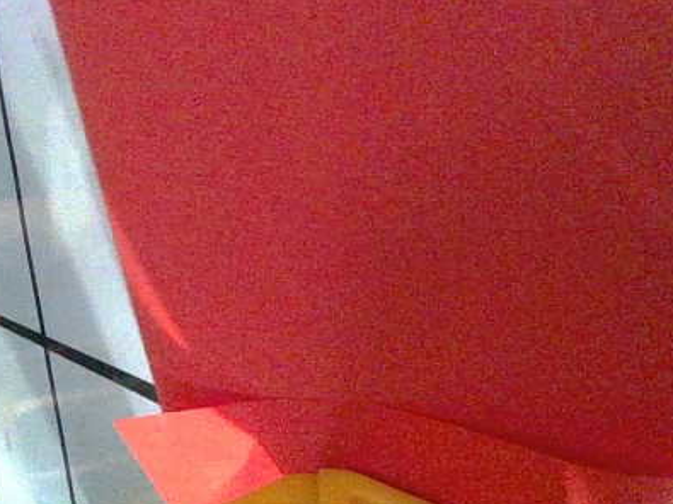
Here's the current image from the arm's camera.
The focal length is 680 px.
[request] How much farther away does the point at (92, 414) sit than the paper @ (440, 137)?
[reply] 9.3 centimetres.
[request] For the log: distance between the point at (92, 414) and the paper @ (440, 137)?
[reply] 12.9 centimetres.
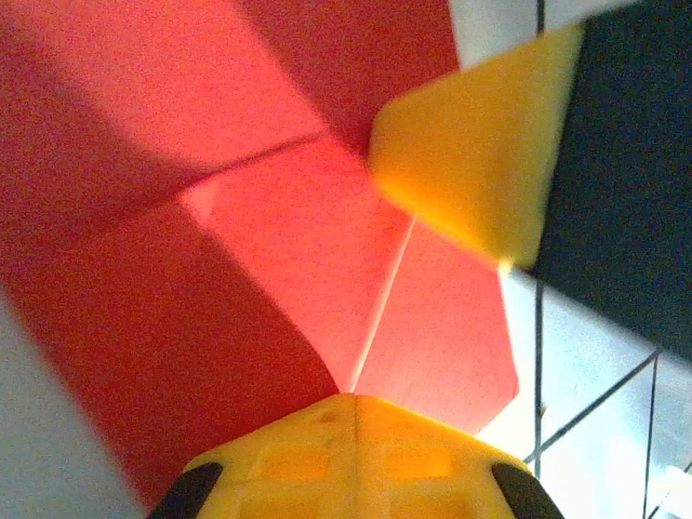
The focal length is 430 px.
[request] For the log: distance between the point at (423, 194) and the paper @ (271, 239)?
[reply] 2.8 centimetres.
